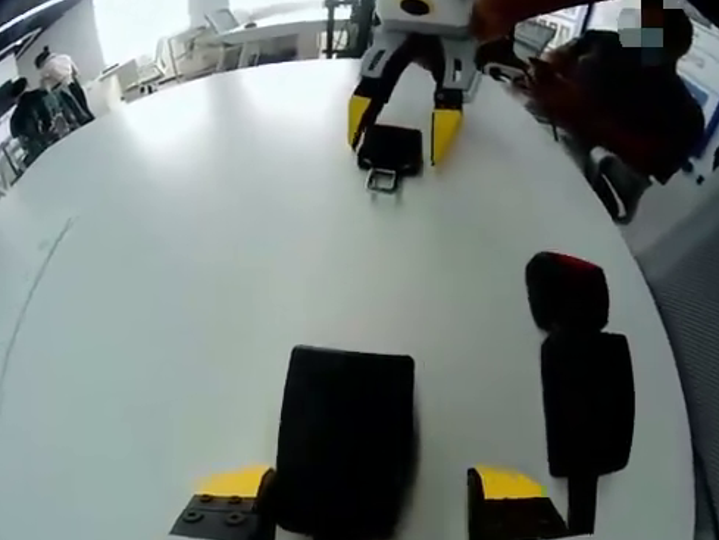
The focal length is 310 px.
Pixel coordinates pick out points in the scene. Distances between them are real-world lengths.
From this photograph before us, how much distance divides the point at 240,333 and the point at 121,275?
0.118 metres

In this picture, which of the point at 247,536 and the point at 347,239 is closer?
the point at 247,536

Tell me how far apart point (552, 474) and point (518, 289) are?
0.112 m

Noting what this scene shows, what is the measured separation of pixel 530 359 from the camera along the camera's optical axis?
0.148 m

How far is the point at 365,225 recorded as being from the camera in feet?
0.669

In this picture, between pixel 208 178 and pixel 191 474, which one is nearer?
pixel 191 474

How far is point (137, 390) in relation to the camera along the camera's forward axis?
0.131m

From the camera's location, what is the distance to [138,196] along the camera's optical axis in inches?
9.35

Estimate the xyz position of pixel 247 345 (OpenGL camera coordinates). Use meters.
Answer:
(-0.058, -0.038, -0.151)

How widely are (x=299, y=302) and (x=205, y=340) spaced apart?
0.057 metres

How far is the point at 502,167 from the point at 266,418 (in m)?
0.279

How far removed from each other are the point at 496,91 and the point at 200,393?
550mm

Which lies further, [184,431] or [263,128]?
[263,128]

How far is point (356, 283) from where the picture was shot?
176mm

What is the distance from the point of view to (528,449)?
4.67 inches

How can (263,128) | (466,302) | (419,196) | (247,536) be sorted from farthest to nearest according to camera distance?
(263,128) → (419,196) → (466,302) → (247,536)

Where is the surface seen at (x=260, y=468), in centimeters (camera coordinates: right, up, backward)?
(-3.6, -6.9, -9.0)

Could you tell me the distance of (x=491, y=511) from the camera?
6.3 centimetres

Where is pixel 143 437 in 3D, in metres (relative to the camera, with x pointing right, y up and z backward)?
(-0.115, -0.081, -0.116)

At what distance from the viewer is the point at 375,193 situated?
0.225m

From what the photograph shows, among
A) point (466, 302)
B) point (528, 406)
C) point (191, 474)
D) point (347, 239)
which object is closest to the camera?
point (191, 474)

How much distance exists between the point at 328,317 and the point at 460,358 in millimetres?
73

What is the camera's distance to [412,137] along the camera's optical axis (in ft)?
0.770
